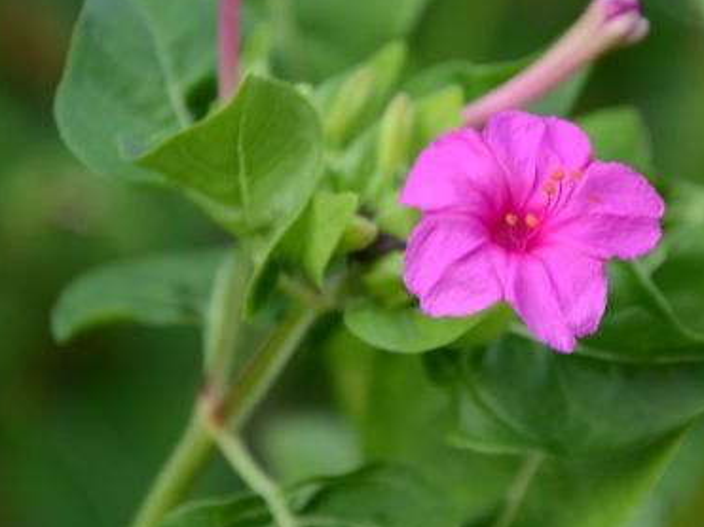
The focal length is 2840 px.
Depth of the small green leaf @ column 592, row 391 from the viewer (inches)? Tell me briefly.
Somewhere near 10.9 inches.
The pink flower @ column 524, row 224 — how wide is it in reality (inches)? Tell me briefly.
About 0.9 inches across.
What's the range from the camera to the pink flower @ column 524, row 224 (inches)? Tell me briefly.
That's 10.4 inches.
what's the real distance the pink flower @ column 524, row 224 to the small green leaf @ column 592, row 391
I need it in inches. Tell me briefly.
Looks like 0.8 inches.
What's the distance to the unopened bud @ column 568, row 54 from the camera position (inches)? Tell me briefly.
It's 11.0 inches away.
